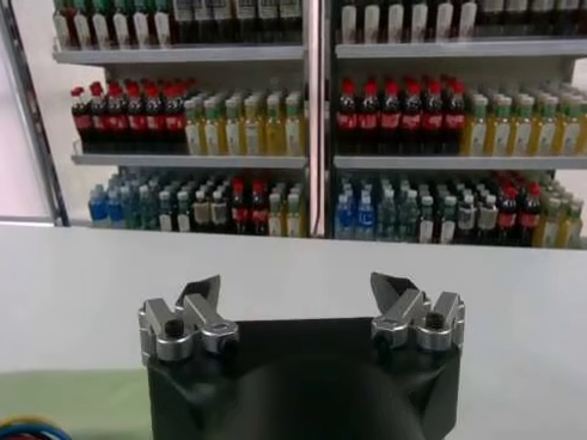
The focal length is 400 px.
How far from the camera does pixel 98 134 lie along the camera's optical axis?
1.507 metres

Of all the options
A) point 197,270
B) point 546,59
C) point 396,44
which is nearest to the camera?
point 197,270

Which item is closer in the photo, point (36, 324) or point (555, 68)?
point (36, 324)

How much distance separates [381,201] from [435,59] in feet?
1.965

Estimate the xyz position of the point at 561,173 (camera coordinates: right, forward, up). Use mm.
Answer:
(1134, 1633, 195)

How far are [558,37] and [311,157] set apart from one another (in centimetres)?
85.6

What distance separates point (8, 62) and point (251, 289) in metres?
2.344

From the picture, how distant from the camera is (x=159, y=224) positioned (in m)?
1.584

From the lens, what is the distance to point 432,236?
1428 mm

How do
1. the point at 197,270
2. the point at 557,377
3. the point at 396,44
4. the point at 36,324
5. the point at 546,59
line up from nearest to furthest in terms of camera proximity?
the point at 557,377 < the point at 36,324 < the point at 197,270 < the point at 396,44 < the point at 546,59

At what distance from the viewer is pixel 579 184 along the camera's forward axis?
161.9cm

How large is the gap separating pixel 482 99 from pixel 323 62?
538 millimetres

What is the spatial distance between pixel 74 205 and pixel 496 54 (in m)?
2.359

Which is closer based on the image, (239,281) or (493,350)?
(493,350)

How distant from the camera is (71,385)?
13.75 inches

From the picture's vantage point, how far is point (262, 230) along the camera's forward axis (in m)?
1.524

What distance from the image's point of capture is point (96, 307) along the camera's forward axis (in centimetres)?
46.2

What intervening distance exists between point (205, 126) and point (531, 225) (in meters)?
1.202

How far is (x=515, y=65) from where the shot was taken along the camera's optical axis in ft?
4.968

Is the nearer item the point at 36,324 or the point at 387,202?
the point at 36,324

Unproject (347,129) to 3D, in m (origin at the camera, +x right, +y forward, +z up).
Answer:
(0.185, 1.358, 0.309)

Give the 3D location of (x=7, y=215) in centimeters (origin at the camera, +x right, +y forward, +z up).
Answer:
(-178.2, 251.0, 2.5)

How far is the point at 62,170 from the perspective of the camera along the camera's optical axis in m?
2.369
